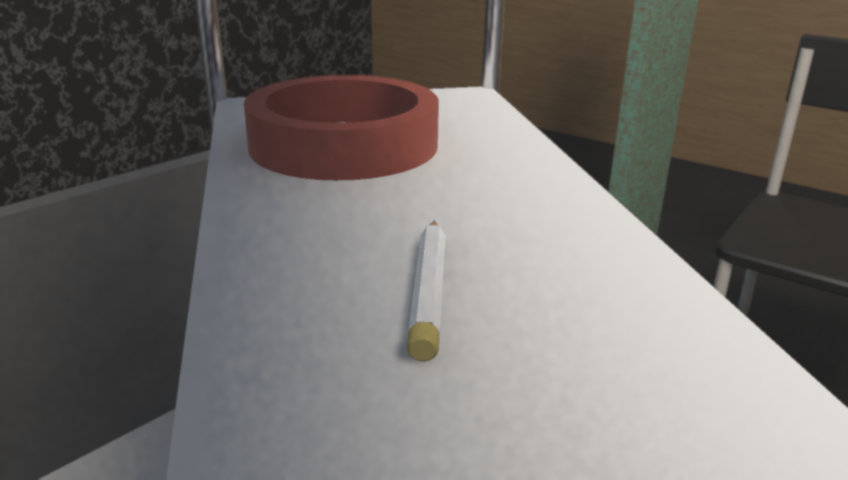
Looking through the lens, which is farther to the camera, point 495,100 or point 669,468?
point 495,100

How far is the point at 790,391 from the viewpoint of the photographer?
201 millimetres

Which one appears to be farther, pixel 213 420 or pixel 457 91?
pixel 457 91

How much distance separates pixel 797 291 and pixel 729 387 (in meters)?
2.390

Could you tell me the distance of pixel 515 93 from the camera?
378.1 cm

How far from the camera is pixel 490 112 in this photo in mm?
429

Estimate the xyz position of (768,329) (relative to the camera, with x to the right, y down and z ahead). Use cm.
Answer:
(100.1, 26.0, 212.2)

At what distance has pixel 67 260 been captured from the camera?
24.30 inches

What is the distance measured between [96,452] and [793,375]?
543 millimetres

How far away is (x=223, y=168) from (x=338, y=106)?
0.086 m

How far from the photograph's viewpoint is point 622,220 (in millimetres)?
298

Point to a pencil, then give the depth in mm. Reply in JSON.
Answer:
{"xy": [427, 295], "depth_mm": 226}

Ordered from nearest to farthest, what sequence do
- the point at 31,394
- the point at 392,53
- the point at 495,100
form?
the point at 495,100 < the point at 31,394 < the point at 392,53

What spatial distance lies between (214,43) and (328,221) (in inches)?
7.53

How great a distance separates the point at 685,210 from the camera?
9.405ft

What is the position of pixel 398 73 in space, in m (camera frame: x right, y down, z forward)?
(-0.146, -0.954, 4.185)

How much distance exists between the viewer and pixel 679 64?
215.3 centimetres

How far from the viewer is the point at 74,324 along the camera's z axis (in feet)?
2.102
